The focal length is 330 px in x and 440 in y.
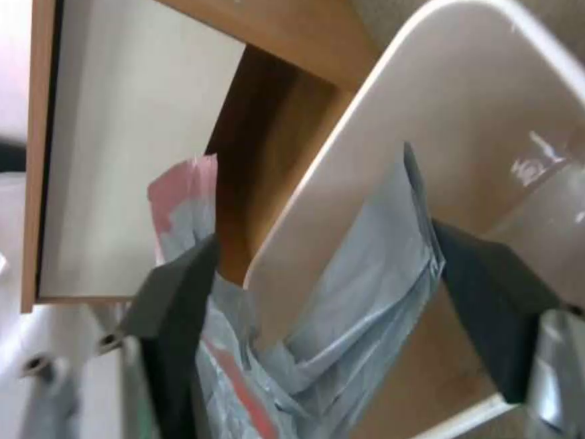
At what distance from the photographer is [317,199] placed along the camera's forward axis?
0.249 metres

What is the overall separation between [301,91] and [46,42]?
0.402 m

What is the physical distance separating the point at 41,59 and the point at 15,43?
1.404ft

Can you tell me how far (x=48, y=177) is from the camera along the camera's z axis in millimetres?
329

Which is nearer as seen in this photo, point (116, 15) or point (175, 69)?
point (116, 15)

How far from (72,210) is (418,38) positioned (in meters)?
0.372

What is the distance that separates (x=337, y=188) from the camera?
0.812 ft

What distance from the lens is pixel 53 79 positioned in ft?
0.891

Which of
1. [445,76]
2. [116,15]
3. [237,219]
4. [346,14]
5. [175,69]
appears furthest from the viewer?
[237,219]

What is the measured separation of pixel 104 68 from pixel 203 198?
17.1 cm

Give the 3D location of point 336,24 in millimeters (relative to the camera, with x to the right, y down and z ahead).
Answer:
(64, -214, 474)

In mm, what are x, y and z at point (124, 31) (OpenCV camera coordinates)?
(-140, -118, 271)

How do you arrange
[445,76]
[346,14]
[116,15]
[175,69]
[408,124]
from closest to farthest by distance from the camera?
[445,76] → [408,124] → [116,15] → [175,69] → [346,14]

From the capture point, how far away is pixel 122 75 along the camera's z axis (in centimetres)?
29.4

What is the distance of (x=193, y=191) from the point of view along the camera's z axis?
0.189 meters

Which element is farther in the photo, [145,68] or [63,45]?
[145,68]

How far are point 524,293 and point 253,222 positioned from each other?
0.614 m

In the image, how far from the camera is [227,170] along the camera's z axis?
2.529 feet

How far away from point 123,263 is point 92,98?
209mm

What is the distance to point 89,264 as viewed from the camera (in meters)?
0.432

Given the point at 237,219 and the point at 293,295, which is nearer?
the point at 293,295

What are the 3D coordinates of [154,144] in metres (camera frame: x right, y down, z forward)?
(-0.148, -0.060, 0.352)

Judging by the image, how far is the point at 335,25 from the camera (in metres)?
0.467
